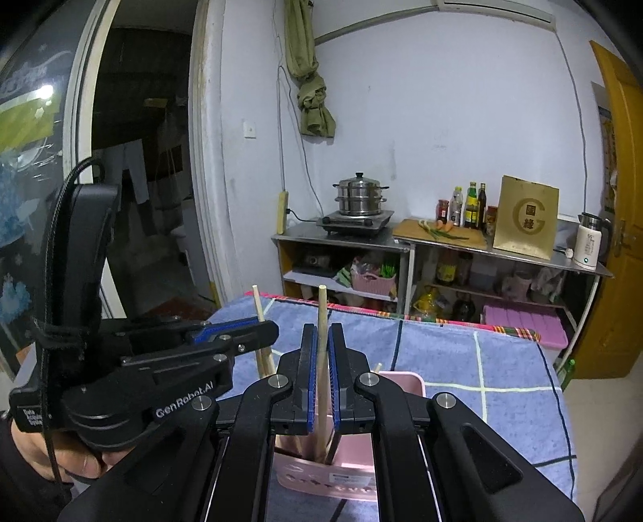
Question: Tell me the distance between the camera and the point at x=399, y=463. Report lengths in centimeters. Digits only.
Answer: 4.4

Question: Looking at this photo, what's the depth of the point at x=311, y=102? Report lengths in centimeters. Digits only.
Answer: 129.3

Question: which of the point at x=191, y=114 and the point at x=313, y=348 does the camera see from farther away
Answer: point at x=191, y=114

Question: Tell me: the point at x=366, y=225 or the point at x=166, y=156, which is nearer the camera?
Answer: point at x=366, y=225

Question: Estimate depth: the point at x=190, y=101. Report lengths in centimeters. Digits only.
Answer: 92.3

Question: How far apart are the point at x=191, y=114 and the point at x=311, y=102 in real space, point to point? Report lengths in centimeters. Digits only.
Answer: 73.6

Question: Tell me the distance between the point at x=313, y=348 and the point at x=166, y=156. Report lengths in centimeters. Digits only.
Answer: 324.0

